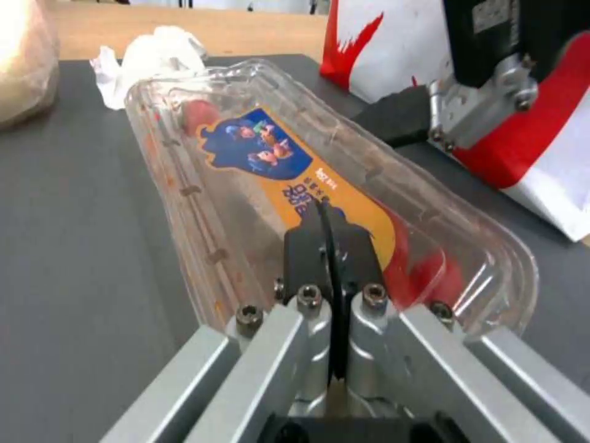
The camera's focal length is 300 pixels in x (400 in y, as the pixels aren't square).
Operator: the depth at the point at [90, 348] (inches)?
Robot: 4.4 inches.
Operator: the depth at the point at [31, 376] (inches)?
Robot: 4.1 inches.
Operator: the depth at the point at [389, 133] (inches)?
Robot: 6.9 inches.
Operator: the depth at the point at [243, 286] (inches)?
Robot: 5.7 inches.
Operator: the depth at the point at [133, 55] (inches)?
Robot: 10.2 inches.
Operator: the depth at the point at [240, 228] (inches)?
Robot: 6.5 inches.
